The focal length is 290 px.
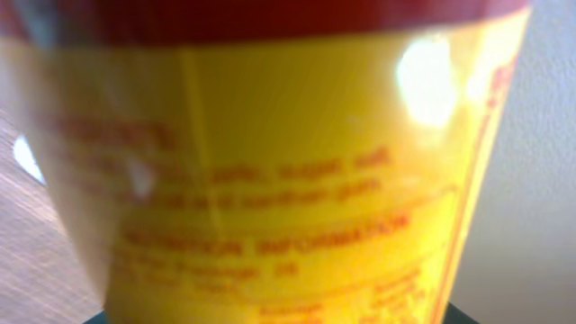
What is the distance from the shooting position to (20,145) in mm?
200

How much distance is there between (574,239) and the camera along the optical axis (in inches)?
12.48

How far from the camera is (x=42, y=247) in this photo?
0.625ft

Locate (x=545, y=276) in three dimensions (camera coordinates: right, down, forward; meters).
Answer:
(0.329, 0.146, 0.366)

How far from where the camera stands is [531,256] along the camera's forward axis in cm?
34.9

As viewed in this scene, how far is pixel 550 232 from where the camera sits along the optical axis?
12.70 inches

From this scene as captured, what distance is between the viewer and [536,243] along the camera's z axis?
0.33m

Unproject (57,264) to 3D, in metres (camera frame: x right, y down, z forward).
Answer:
(-0.152, 0.069, 0.193)

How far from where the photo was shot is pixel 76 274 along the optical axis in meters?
0.20

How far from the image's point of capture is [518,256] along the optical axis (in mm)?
354

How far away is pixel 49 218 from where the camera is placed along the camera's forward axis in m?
0.20
